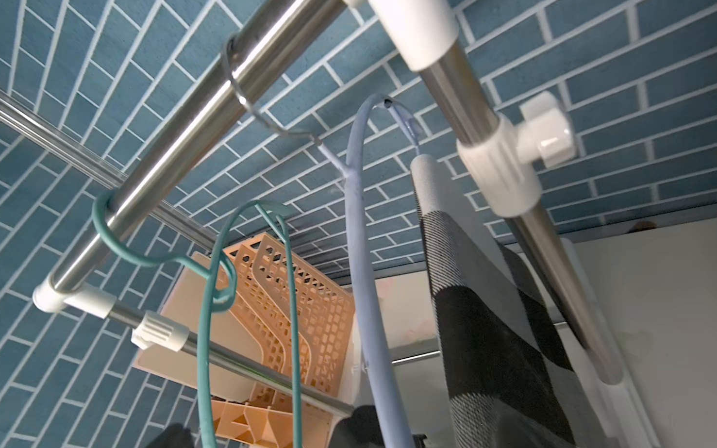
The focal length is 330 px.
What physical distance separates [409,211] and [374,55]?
0.905ft

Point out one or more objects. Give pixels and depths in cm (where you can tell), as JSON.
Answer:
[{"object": "hanger", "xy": [364, 298]}, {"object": "rail", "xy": [187, 121], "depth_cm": 18.2}]

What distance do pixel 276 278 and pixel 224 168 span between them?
0.22 metres

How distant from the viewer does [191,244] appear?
793mm

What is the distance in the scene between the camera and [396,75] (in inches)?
16.61

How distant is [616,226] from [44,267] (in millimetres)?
980

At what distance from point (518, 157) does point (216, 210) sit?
2.272 feet

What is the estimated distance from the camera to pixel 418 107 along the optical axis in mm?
450

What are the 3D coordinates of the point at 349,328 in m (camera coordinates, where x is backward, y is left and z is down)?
(-0.714, 0.020, 0.219)

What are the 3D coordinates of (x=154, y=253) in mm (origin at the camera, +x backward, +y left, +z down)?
(-725, 475, 65)

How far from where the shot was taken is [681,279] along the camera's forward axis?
0.43 m

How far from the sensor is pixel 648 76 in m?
0.37

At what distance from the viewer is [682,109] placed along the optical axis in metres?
0.39

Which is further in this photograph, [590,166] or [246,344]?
[246,344]

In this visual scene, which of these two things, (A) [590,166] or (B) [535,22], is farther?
(A) [590,166]

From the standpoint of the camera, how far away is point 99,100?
1.778 feet

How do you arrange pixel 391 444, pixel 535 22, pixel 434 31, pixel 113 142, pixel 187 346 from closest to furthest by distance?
pixel 391 444 → pixel 434 31 → pixel 187 346 → pixel 535 22 → pixel 113 142

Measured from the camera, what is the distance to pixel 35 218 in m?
0.58
